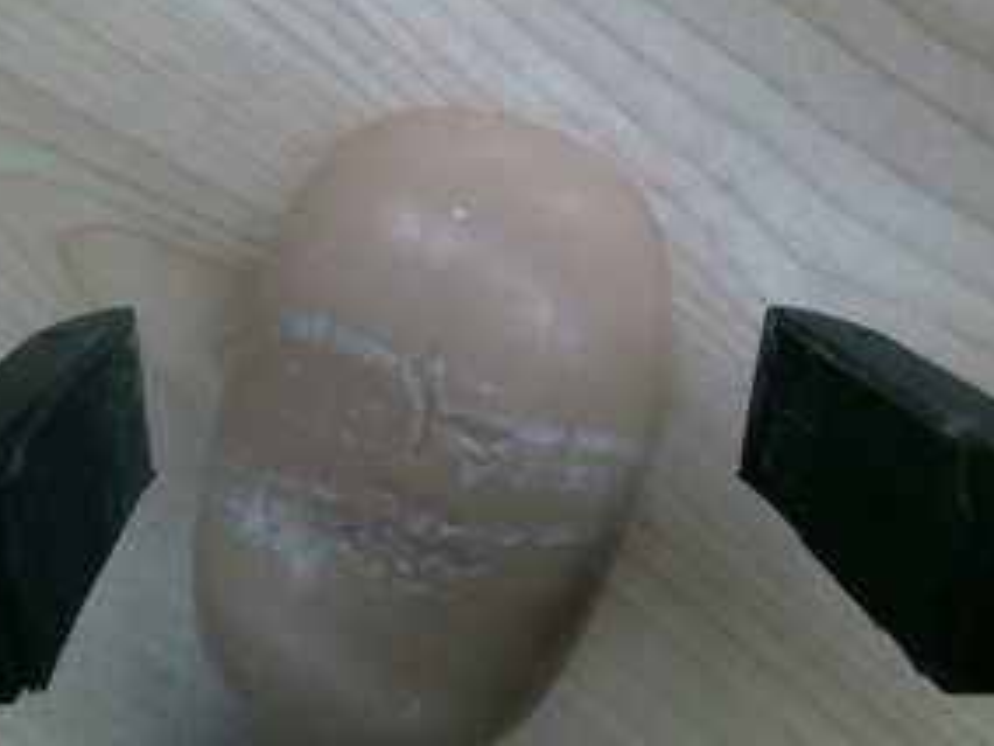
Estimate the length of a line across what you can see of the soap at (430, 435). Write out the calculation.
True size: about 4.6 cm
Edges: (229, 382), (635, 490)
Size in the image = sqrt((635 - 229)^2 + (490 - 382)^2) = 420 px
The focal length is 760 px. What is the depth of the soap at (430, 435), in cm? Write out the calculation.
Depth = focal length * true size / size in the image = 760 * 4.6 / 420 = 8.3 cm
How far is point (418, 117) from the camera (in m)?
0.09
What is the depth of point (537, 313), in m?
0.08
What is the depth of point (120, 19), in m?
0.12
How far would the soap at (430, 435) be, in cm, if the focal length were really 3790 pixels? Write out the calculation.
Depth = focal length * true size / size in the image = 3790 * 4.6 / 420 = 41.5 cm
